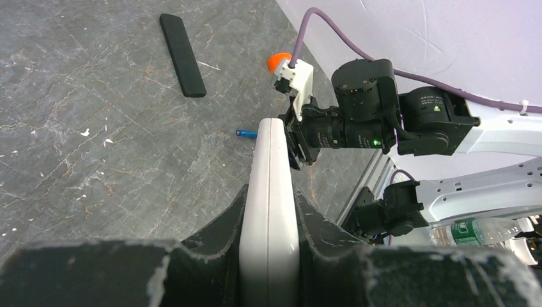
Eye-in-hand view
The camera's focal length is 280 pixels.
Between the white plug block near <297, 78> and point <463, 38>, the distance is 488 millimeters.
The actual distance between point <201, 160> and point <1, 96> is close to 226 millimeters.
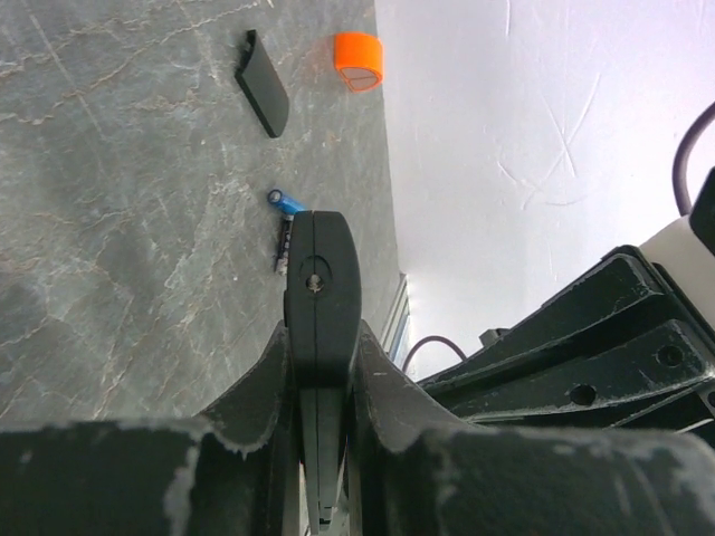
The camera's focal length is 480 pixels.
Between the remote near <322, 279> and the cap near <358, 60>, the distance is 409 millimeters.
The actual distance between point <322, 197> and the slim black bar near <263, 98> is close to 128 millimeters.
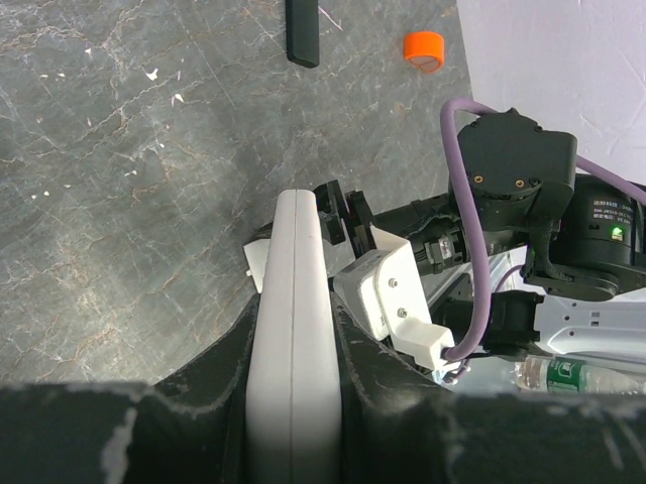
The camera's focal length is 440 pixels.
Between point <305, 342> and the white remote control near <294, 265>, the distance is 30 millimeters.
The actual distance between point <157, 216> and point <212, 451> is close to 292 millimeters.
